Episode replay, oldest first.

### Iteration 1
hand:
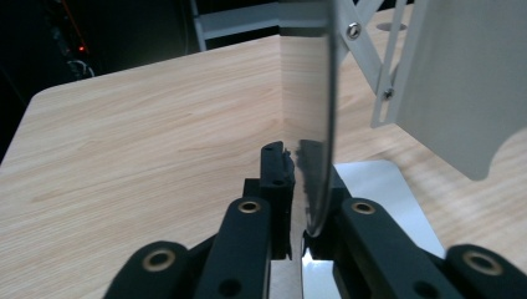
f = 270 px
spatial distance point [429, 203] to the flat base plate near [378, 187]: 1.3 in

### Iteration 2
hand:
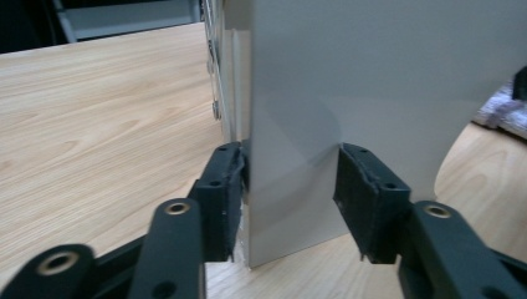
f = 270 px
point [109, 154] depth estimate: 8.1 in
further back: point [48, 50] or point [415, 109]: point [48, 50]

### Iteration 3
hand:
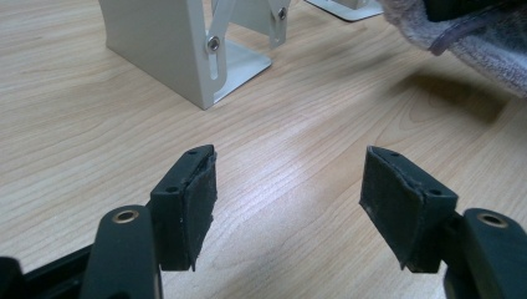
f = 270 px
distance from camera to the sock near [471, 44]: 6.7 in
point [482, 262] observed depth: 2.1 in
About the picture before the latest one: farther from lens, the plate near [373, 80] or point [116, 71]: point [116, 71]

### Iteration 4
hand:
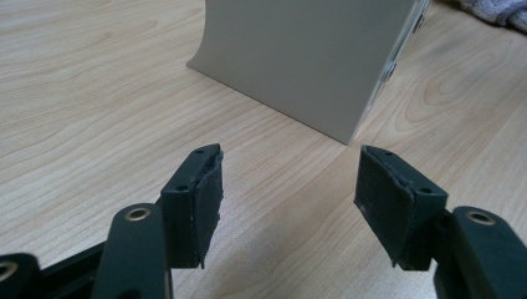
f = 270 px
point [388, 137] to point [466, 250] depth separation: 4.8 in
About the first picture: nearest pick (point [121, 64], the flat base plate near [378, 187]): the flat base plate near [378, 187]
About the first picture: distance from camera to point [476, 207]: 6.9 in
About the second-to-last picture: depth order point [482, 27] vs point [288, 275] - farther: point [482, 27]
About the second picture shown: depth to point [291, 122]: 3.2 in
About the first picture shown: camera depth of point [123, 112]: 11.9 in
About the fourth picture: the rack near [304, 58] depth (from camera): 6.3 in
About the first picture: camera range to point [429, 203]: 7.1 in
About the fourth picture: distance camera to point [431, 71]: 9.2 in
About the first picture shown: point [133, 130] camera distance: 10.8 in
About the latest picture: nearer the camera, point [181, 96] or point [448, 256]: point [448, 256]
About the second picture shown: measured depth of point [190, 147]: 8.6 in
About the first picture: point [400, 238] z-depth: 2.4 in
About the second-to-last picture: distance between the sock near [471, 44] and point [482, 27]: 0.4 in
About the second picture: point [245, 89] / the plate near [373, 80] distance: 1.7 in
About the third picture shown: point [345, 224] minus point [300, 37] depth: -5.4 in
